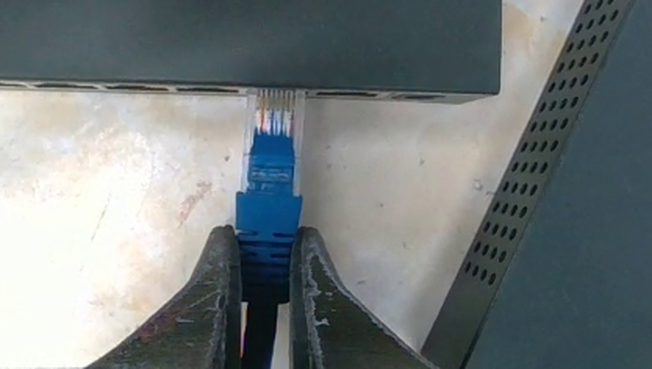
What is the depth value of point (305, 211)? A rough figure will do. Around 0.15m.
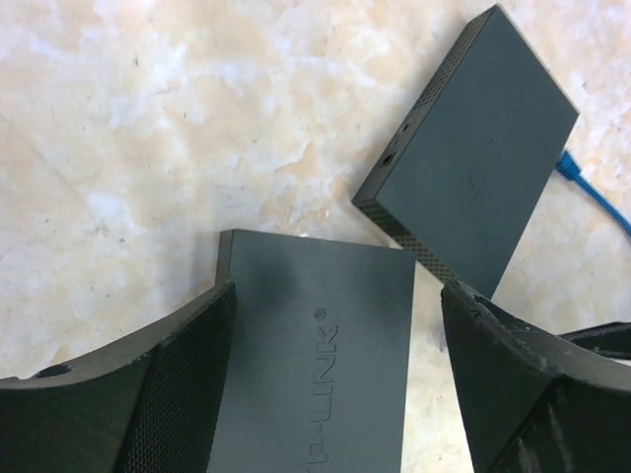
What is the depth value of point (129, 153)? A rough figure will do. Around 0.19m.
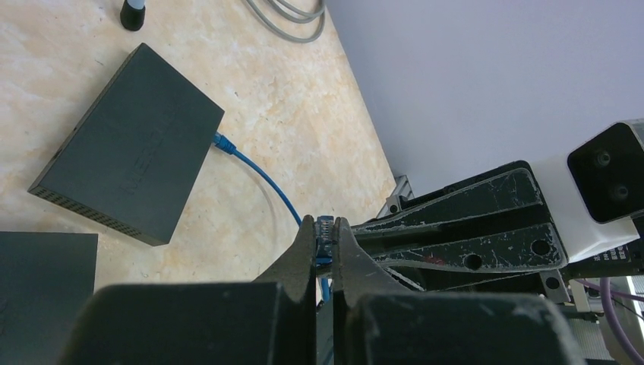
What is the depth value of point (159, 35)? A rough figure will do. Around 0.35m.
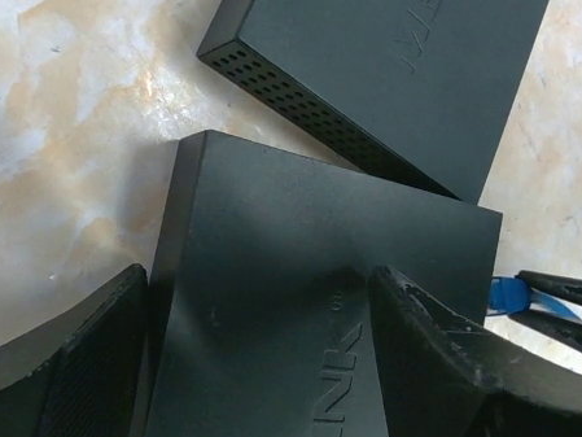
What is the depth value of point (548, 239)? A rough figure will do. Around 0.25m.
